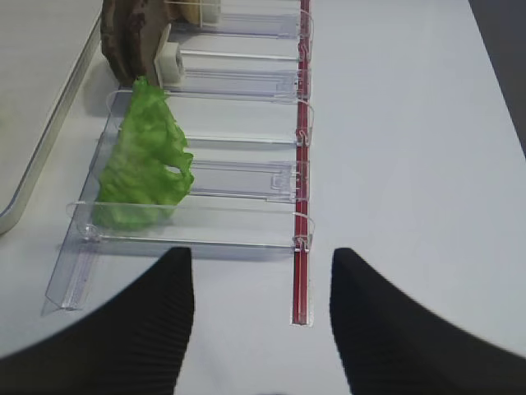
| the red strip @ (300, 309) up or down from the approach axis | Down |
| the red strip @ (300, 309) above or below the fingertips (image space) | Below |
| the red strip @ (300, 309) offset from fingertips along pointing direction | 13.1 cm |
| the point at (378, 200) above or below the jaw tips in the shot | Above |
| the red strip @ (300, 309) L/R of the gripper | Right |
